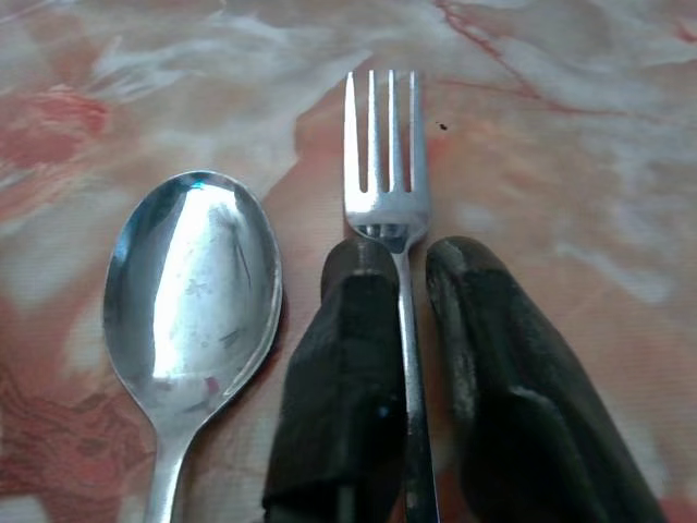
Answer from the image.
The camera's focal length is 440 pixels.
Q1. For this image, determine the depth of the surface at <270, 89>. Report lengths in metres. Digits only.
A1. 0.165

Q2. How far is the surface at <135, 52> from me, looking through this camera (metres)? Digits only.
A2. 0.178

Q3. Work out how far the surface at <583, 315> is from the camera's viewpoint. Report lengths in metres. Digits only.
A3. 0.111

